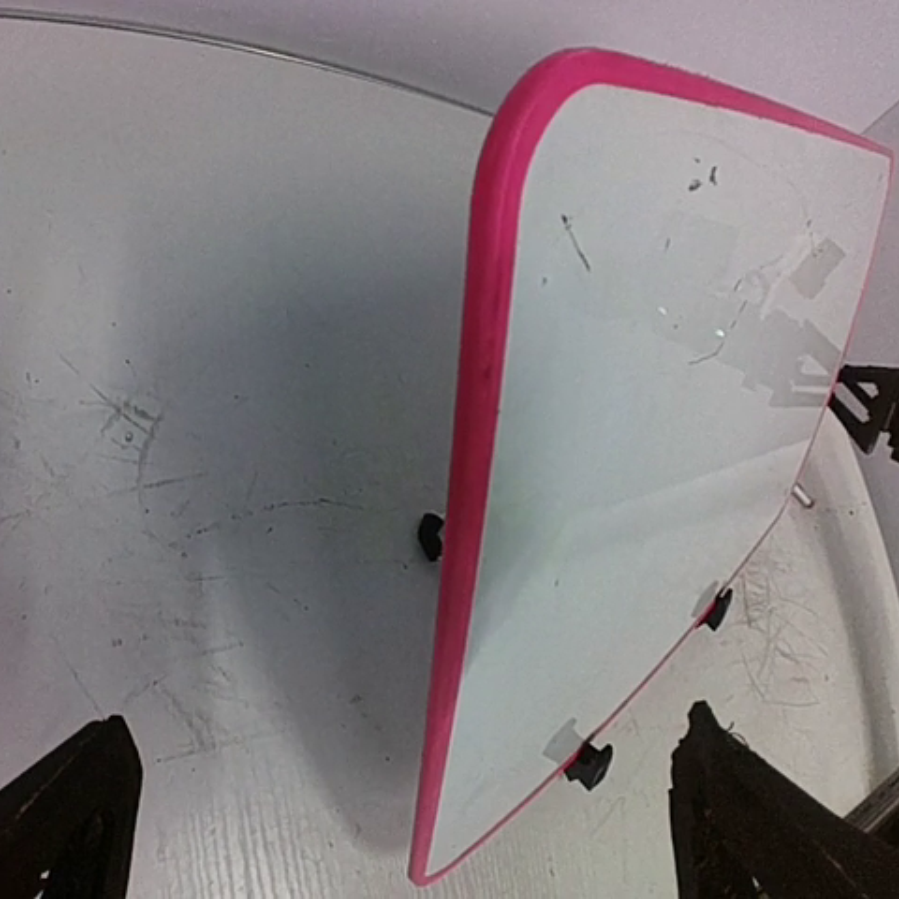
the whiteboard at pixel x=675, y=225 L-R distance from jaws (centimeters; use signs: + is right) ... 5.9
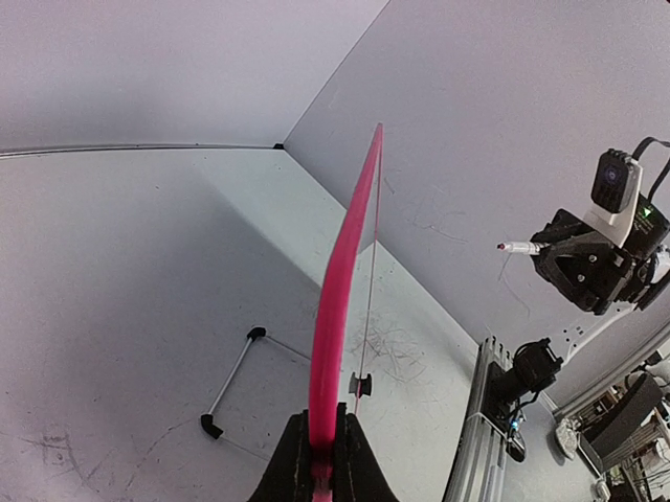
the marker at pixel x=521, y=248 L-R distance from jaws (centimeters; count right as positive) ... 14.4
